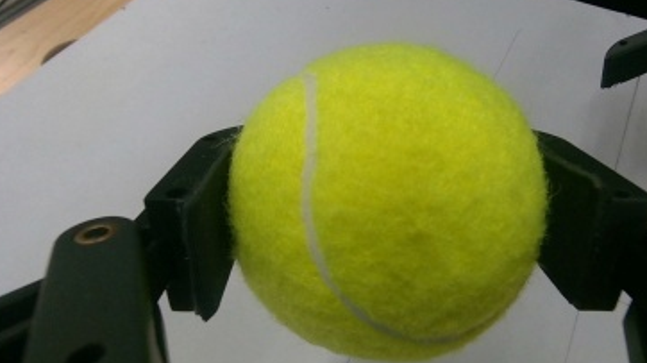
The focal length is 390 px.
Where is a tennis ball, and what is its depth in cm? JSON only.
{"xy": [386, 185], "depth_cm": 5.0}
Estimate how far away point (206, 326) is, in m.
0.194
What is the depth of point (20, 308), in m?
0.067
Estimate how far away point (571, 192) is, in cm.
8.3
